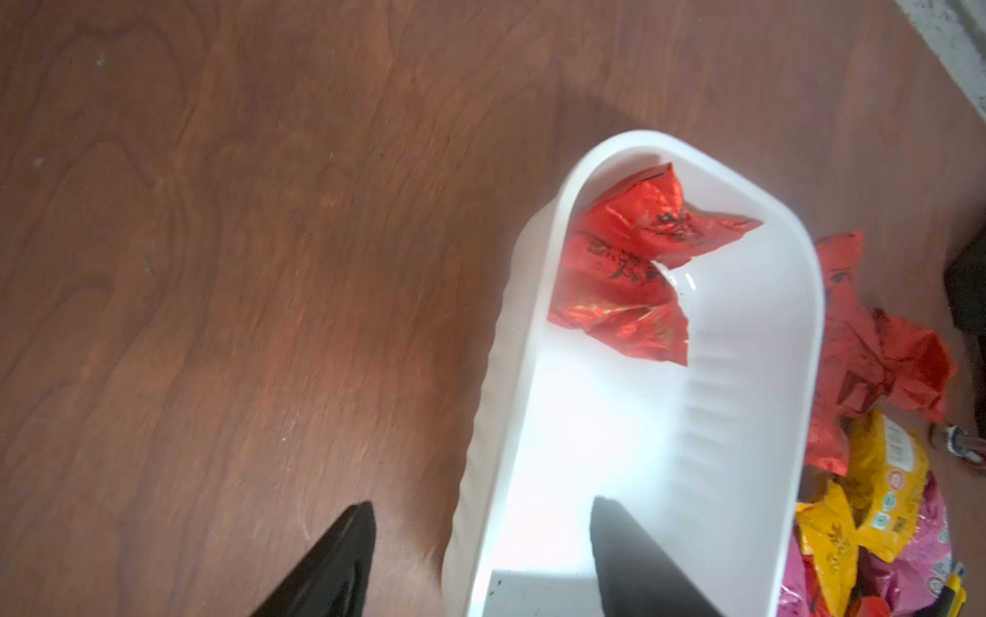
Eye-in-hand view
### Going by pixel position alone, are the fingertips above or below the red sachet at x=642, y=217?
The fingertips appear below the red sachet at x=642, y=217 in the frame.

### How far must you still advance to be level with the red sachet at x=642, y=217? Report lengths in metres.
Around 0.10 metres to go.

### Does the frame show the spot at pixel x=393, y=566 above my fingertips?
No.

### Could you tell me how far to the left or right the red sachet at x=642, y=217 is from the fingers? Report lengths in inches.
That's 3 inches right.

